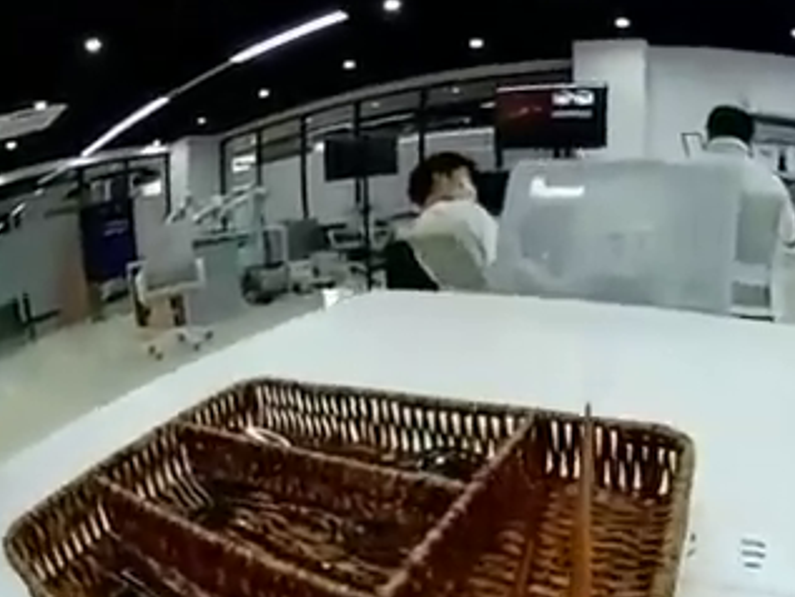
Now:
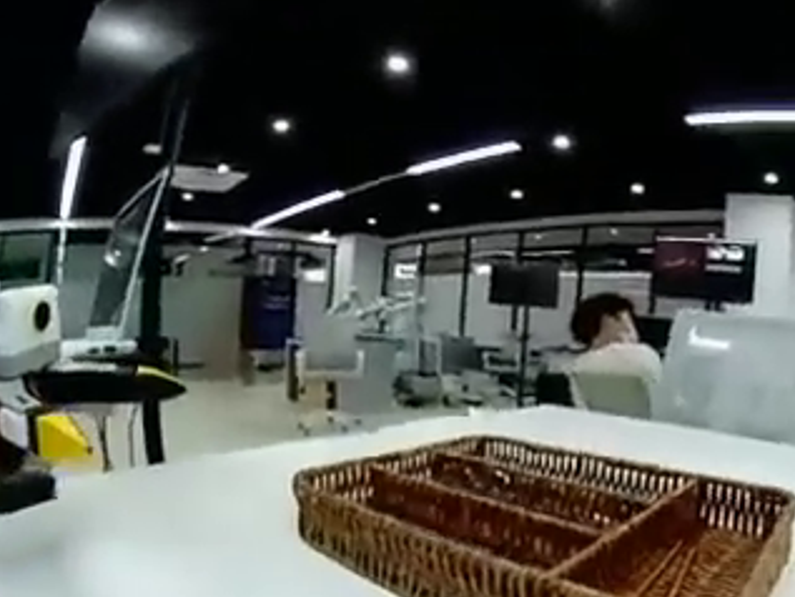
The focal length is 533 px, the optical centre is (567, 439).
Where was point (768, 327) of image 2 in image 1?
[626, 171]
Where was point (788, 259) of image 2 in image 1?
[643, 102]
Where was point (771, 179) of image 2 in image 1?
[622, 23]
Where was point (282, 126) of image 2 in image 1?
[93, 46]
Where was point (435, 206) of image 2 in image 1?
[265, 92]
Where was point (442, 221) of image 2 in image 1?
[274, 106]
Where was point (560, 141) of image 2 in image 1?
[390, 4]
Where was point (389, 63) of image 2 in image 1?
out of view
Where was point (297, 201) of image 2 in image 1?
[122, 118]
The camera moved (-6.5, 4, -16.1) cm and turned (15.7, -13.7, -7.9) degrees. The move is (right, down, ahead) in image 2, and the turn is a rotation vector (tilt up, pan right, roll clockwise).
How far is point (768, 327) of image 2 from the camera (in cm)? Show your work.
Same point in image 1: (626, 171)
Lens distortion: too large to triangulate
Estimated depth ≈ 108.3 cm
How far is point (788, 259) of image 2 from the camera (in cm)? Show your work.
Same point in image 1: (643, 102)
Lens distortion: too large to triangulate
Estimated depth ≈ 483.8 cm
